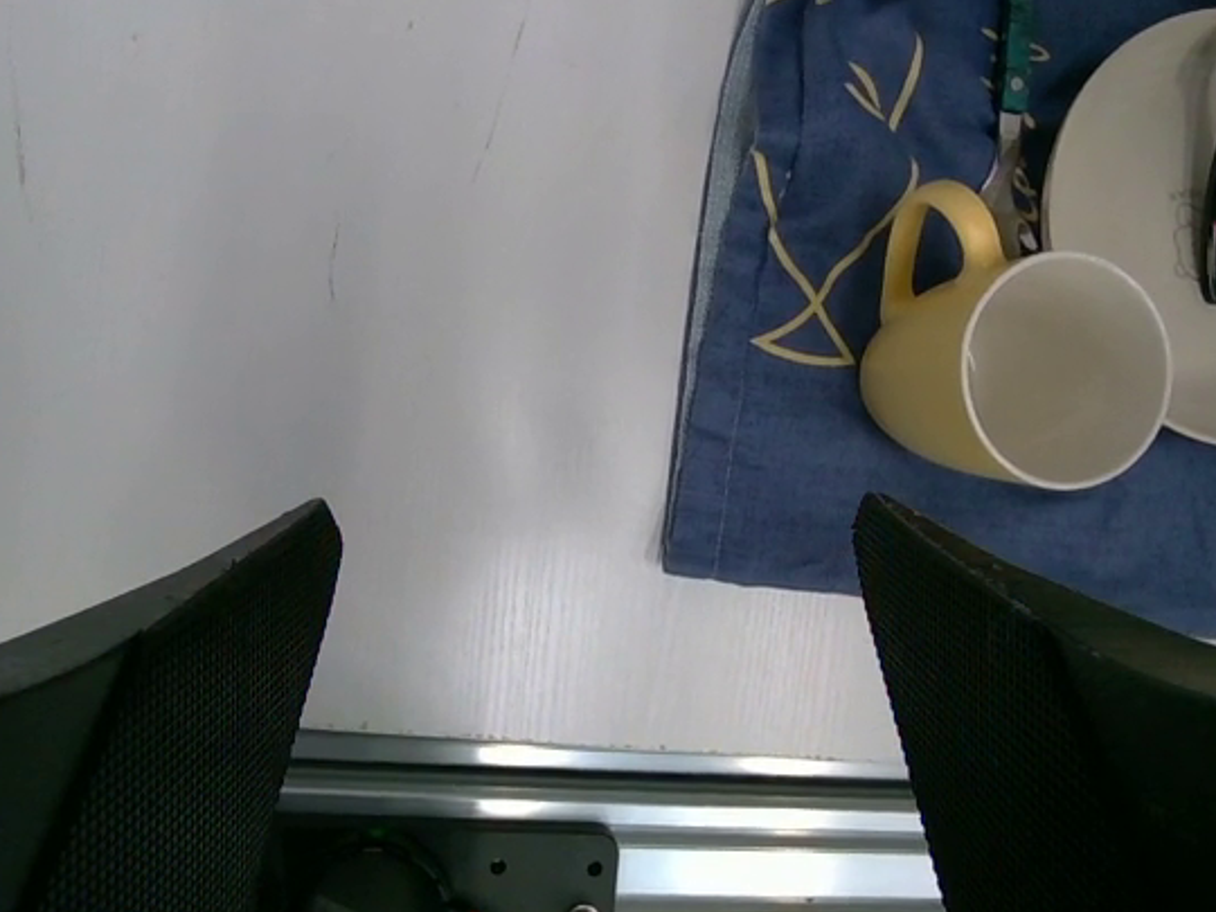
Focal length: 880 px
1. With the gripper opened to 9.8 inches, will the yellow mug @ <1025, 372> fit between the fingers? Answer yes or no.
Yes.
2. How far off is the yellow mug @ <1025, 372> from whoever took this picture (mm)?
Approximately 343 millimetres.
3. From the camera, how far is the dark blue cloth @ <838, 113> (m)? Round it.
Approximately 0.38 metres.
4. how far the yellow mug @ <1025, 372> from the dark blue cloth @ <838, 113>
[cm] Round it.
Approximately 13 centimetres.
